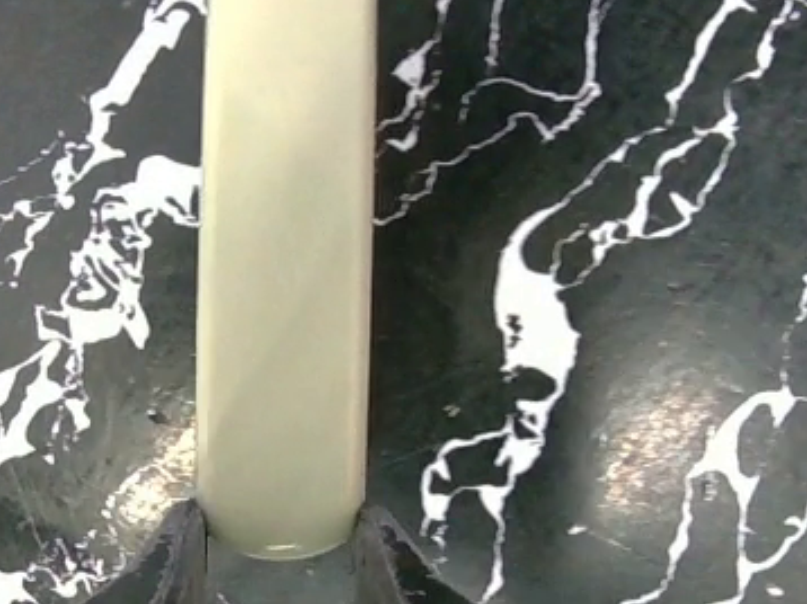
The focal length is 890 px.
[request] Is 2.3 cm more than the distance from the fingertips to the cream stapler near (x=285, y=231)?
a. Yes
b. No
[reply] b
